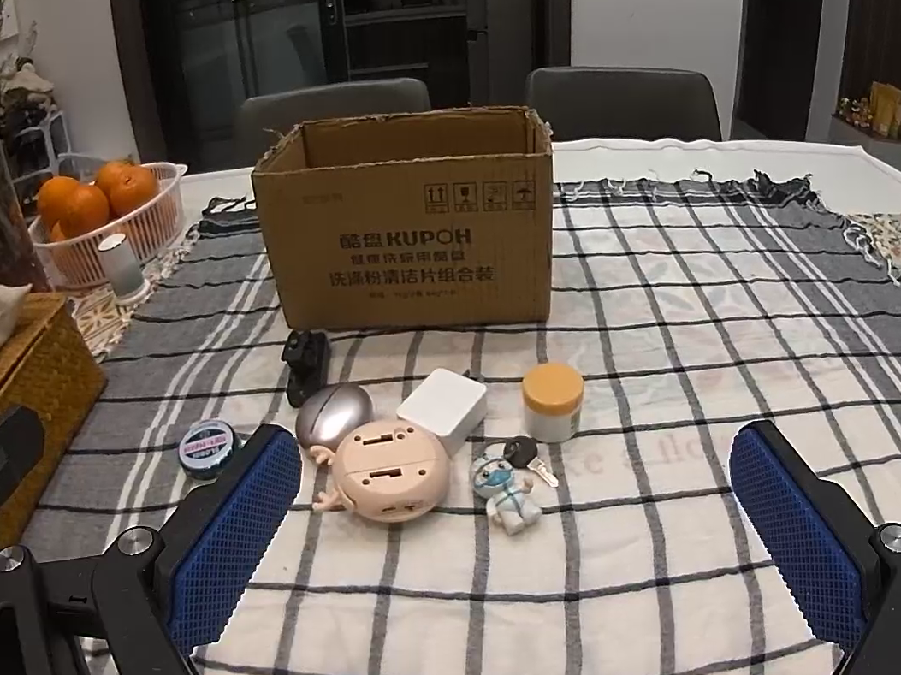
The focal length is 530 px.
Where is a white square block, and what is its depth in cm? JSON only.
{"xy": [444, 410], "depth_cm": 33.7}
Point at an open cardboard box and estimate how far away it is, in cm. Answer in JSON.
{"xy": [411, 234], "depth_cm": 39.2}
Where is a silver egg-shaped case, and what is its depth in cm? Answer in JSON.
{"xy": [333, 414], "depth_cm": 32.4}
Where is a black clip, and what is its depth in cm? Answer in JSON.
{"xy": [305, 363], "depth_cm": 36.7}
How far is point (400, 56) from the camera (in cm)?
327.4
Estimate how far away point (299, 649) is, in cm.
21.0
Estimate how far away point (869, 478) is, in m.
0.285
